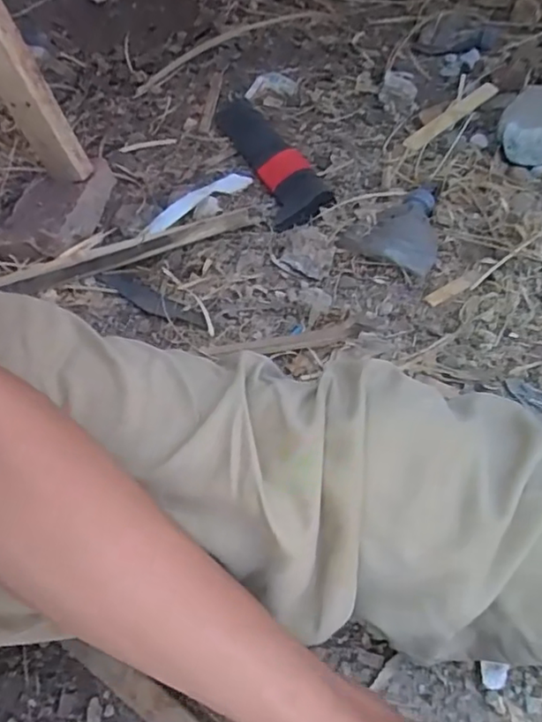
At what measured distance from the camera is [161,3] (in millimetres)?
1127

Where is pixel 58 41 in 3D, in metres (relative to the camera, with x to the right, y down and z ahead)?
(-0.362, -0.547, 1.041)

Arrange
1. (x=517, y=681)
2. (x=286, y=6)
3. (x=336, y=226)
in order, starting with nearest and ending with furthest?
(x=517, y=681) → (x=336, y=226) → (x=286, y=6)

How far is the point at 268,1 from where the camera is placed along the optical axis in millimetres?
1073

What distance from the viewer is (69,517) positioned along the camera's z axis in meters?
0.28

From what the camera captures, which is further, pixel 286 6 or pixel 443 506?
pixel 286 6

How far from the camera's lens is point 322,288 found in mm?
633

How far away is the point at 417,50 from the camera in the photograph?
93.0 centimetres

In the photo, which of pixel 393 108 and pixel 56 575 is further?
pixel 393 108

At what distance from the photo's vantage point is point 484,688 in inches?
14.93

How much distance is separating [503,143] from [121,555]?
67.7 cm

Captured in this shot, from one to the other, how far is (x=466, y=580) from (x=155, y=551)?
0.545 ft

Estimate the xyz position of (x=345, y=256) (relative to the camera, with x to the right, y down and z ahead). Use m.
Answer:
(0.082, -0.114, 0.646)

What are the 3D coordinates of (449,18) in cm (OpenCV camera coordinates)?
(29.1, -55.6, 95.6)

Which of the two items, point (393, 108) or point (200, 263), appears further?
point (393, 108)

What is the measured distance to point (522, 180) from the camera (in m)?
0.68

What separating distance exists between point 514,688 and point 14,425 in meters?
0.35

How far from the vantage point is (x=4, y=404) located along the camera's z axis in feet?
0.92

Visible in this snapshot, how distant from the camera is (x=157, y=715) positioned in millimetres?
386

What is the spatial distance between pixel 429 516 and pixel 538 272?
36.8 centimetres

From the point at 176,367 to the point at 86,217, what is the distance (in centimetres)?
41.9

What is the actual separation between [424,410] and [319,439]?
0.229 feet

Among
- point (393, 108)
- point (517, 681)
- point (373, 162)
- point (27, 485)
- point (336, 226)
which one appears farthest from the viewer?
point (393, 108)
